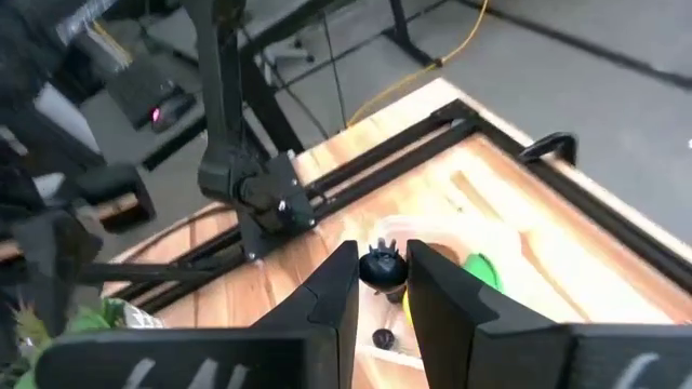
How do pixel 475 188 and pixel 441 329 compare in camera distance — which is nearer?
pixel 441 329

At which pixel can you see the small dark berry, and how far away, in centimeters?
(381, 263), 9.7 centimeters

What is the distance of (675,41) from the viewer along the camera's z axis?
1695 millimetres

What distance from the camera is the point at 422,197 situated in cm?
53.3

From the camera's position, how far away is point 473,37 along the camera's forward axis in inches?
89.58

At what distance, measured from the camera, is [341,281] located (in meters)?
0.076

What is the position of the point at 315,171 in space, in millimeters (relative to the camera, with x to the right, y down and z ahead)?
(-69, -44, 645)

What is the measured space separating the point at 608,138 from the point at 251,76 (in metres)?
1.462

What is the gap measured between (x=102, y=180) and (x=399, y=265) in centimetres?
25.2

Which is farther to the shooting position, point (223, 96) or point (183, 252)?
point (183, 252)

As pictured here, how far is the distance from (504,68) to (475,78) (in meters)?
0.166

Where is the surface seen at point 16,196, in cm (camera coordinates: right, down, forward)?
(-20.3, 0.1, 21.0)

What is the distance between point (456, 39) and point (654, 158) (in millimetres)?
1412

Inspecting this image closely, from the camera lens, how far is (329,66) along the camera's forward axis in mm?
2718

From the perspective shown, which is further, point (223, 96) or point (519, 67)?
point (519, 67)

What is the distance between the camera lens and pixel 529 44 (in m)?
2.036

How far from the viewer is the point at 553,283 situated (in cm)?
39.2

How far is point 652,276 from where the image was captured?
1.190 feet
